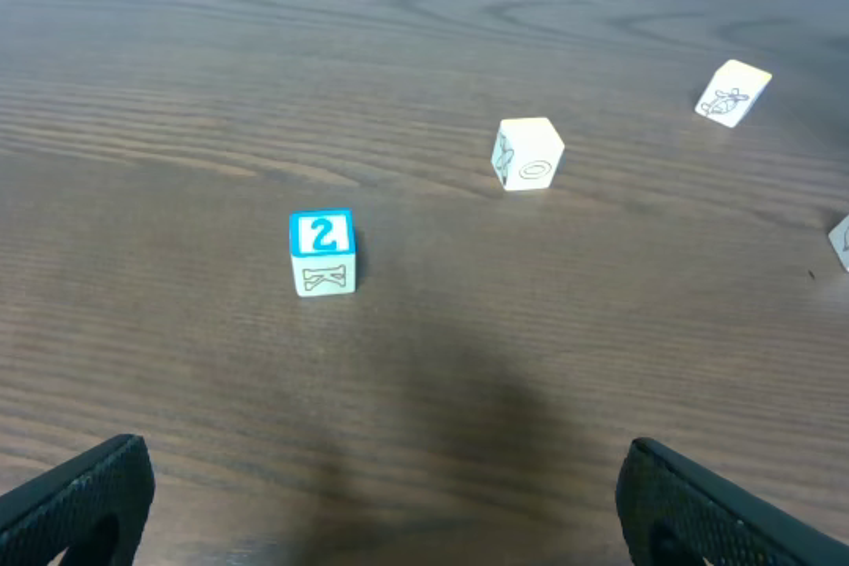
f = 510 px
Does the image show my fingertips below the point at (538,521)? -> Nope
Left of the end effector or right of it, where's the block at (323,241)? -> Left
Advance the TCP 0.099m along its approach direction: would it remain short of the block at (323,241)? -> Yep
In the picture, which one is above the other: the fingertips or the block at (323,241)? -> The block at (323,241)
